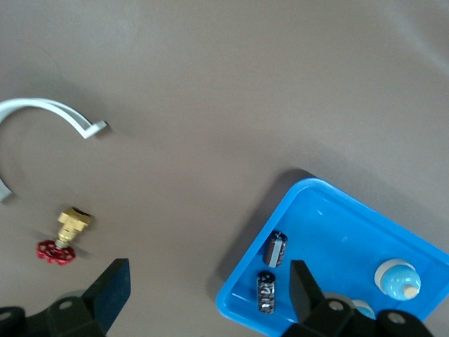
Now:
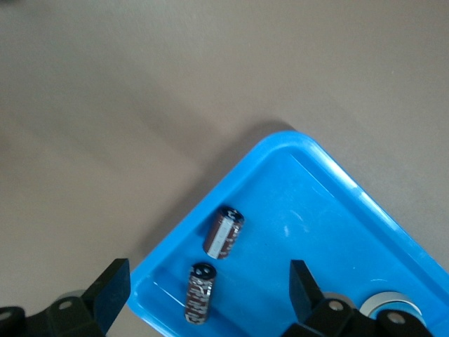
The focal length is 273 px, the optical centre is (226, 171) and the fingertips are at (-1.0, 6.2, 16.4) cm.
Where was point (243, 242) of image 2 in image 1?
[289, 252]
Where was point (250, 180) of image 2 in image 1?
[288, 212]
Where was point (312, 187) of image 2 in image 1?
[329, 206]
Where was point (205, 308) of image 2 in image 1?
[273, 301]
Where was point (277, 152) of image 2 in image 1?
[302, 191]
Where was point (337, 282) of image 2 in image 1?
[356, 261]
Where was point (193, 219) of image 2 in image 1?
[256, 245]
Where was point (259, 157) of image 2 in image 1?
[291, 197]
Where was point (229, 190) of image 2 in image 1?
[276, 221]
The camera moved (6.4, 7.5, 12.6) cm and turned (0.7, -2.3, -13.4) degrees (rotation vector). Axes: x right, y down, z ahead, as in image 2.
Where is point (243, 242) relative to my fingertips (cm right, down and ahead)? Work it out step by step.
In image 1: (289, 252)
Lens distortion: small
Without the rotation = (289, 252) rotated by (-0.7, 2.3, 13.4) degrees = (280, 270)
Disparity in x = 280 - 243 = 37 px
Pixels from centre = 280 - 226 = 54 px
Depth = (focal length * move right - pixels from centre * move ahead) / disparity = (273 * 6.4 - 54 * 12.6) / 37 = (1747.2 - 680.4) / 37 = 1066.8 / 37 = 28.8 cm
Right of the camera = (x - centre x) * depth / focal length = (243 - 226) * 28.8 / 273 = 1.8 cm
Down from the camera = (y - centre y) * depth / focal length = (242 - 171) * 28.8 / 273 = 7.5 cm
From the fingertips = (right, down, depth) - fingertips = (1.8, 7.5, 28.8) - (-1.0, 6.2, 16.4) = (2.8, 1.3, 12.4) cm
Would closing now pinch that exact spot? no
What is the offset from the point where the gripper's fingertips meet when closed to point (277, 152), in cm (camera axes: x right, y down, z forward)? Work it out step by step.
In image 1: (302, 191)
Lens distortion: small
Without the rotation = (302, 191) rotated by (-0.7, 2.3, 13.4) degrees = (307, 213)
Disparity in y = 213 - 152 = 61 px
Pixels from centre = 213 - 171 = 42 px
Depth = (focal length * move down - pixels from centre * move ahead) / disparity = (273 * 7.5 - 42 * 12.6) / 61 = (2047.5 - 529.2) / 61 = 1518.3 / 61 = 24.9 cm
Right of the camera = (x - centre x) * depth / focal length = (277 - 226) * 24.9 / 273 = 4.7 cm
Down from the camera = (y - centre y) * depth / focal length = (152 - 171) * 24.9 / 273 = -1.7 cm
From the fingertips = (right, down, depth) - fingertips = (4.7, -1.7, 24.9) - (-1.0, 6.2, 16.4) = (5.7, -7.9, 8.5) cm
Would closing now pinch that exact spot? no
